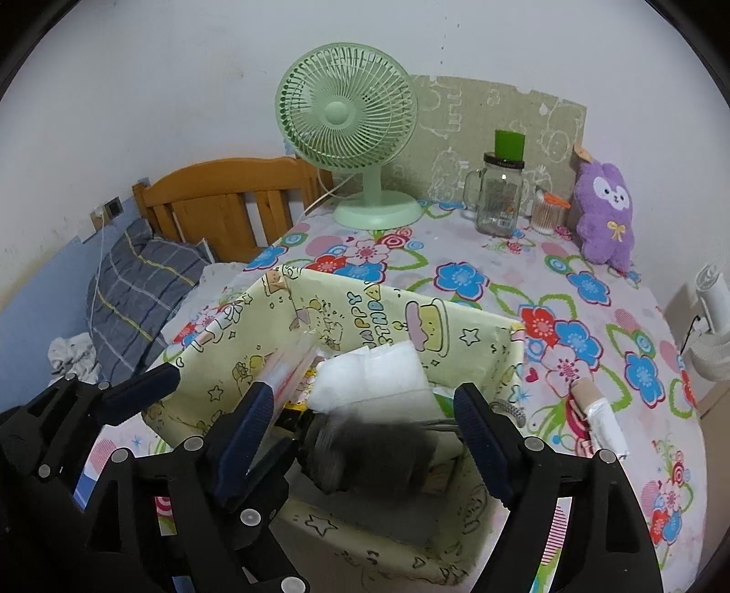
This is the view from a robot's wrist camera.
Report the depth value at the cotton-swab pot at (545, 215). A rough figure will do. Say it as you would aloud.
Forty-three centimetres
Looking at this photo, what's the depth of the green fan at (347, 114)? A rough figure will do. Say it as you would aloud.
Thirty-one centimetres
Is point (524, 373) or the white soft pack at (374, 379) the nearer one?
The white soft pack at (374, 379)
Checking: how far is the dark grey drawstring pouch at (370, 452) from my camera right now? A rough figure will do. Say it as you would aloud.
Fifteen centimetres
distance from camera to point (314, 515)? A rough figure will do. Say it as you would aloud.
Ten centimetres
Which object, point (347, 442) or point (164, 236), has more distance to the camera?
Point (164, 236)
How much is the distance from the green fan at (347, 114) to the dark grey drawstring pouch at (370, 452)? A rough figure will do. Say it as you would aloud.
Thirty-nine centimetres
